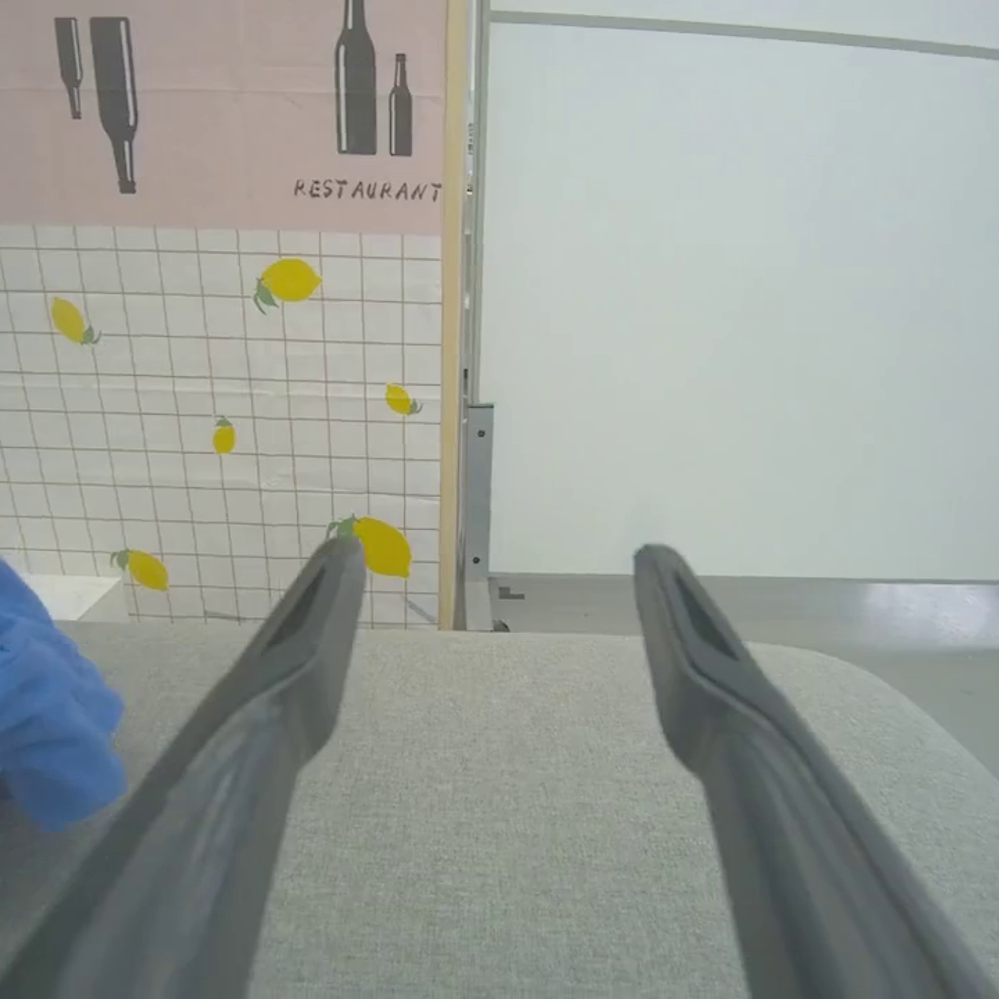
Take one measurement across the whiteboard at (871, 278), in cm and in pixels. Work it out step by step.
Physical size: about 80.3 cm
Opposite edges: (857, 577), (883, 51)
Size in the image = sqrt((883 - 857)^2 + (577 - 51)^2) = 527 px
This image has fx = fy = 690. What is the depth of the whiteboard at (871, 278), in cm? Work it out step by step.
Distance = focal length * physical size / size in the image = 690 * 80.3 / 527 = 105.1 cm
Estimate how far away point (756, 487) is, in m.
1.127
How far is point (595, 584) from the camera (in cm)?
121.4
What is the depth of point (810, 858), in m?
0.062
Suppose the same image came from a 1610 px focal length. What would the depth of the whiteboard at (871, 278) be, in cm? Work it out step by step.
Distance = focal length * physical size / size in the image = 1610 * 80.3 / 527 = 245.3 cm
